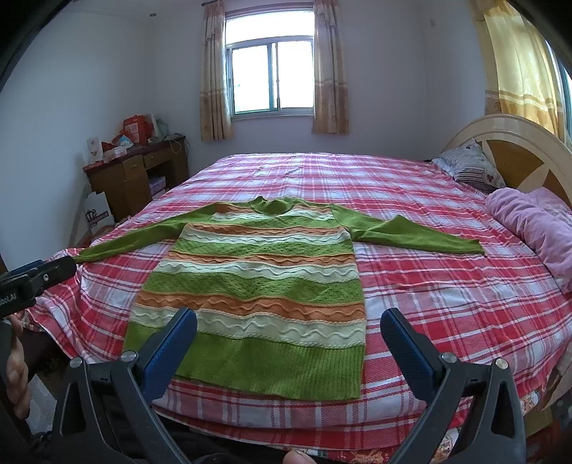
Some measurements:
Query: Give a pixel on a pillow, and its distance along the optical axis in cm. Return JSON.
Result: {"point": [468, 171], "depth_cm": 87.4}
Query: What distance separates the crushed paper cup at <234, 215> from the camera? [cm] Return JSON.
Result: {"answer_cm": null}
